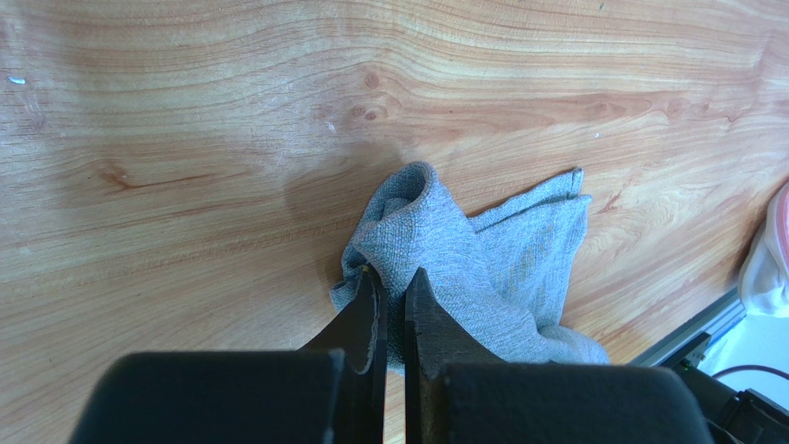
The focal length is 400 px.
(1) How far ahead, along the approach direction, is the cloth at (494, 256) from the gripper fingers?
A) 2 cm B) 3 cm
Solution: B
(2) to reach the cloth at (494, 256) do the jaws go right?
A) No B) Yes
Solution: B
